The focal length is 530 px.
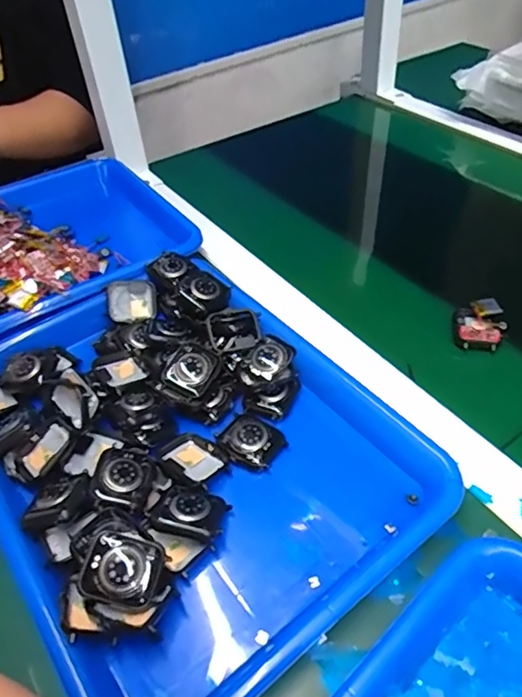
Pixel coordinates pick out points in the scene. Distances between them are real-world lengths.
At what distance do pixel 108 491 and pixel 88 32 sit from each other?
19.50 inches

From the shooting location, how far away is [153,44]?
1113 millimetres

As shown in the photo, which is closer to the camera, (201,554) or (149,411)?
(201,554)

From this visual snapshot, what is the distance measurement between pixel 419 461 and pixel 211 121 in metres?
1.227

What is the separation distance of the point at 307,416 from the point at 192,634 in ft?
0.542

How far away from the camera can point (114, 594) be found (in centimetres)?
28.5

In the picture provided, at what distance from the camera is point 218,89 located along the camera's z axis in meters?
1.295

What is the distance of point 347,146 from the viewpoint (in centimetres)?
87.1

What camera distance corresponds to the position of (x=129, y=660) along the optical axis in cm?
28.2

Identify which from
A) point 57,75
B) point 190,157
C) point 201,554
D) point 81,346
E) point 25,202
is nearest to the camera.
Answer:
point 201,554

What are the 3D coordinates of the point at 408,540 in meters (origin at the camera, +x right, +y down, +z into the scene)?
(0.085, 0.110, 0.304)

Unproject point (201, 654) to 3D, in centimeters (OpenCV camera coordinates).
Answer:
(-3.3, 16.8, 29.0)

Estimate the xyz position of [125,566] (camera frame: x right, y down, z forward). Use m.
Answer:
(-0.075, 0.120, 0.291)

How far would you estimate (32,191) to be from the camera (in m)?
0.615

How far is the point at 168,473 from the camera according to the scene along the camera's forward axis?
1.187 ft

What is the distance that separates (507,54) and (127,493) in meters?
0.716

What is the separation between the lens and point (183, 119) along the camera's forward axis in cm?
131.7

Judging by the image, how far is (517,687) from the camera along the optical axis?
0.879ft

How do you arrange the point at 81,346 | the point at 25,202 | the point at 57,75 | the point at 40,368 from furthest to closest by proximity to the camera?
the point at 57,75 > the point at 25,202 > the point at 81,346 > the point at 40,368

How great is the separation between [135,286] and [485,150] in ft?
1.860

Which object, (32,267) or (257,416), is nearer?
(257,416)

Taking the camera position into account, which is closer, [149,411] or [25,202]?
[149,411]

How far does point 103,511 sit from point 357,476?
6.58 inches
